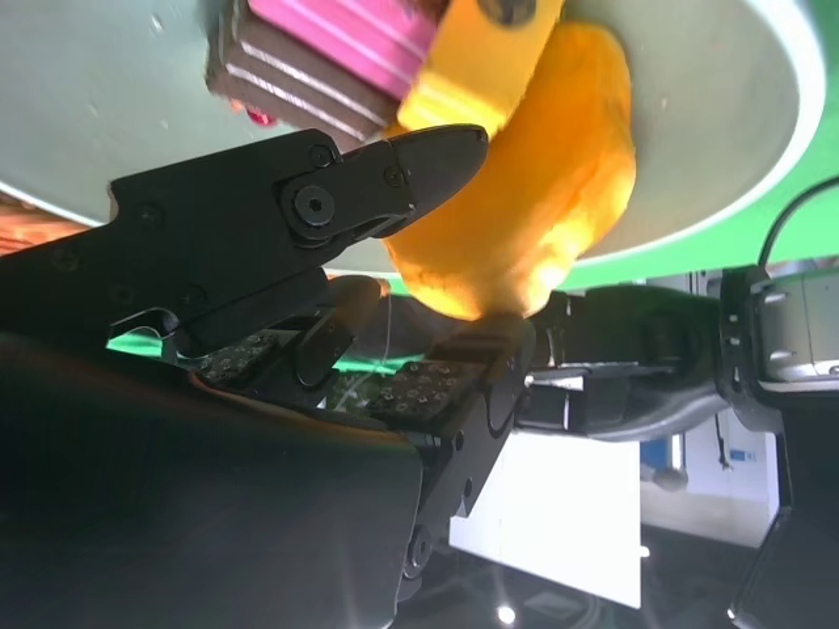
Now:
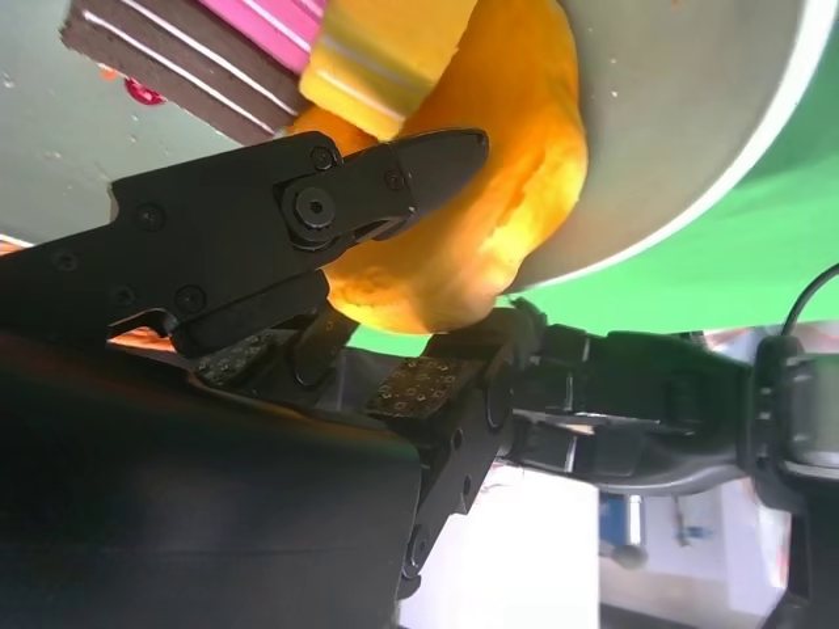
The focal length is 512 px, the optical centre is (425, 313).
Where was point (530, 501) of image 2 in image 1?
hidden
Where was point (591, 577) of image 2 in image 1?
[633, 499]
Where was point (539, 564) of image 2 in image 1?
[581, 489]
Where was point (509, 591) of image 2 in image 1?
[553, 515]
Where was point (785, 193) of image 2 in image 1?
[823, 142]
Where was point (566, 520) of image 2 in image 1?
[607, 448]
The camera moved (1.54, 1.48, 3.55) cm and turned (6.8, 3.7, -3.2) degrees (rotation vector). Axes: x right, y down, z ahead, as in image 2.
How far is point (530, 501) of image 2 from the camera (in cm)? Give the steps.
Same point in image 1: hidden, so can't triangulate
Depth ≈ 224.8 cm
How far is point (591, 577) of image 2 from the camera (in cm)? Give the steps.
Same point in image 1: (633, 499)
Lens distortion: small
Corrected for the turn = (633, 499) rotated by (-6.8, -3.7, 3.2) degrees = (593, 577)
Parallax in x = 593 - 591 = 2 px, too small to triangulate
Depth ≈ 202.7 cm
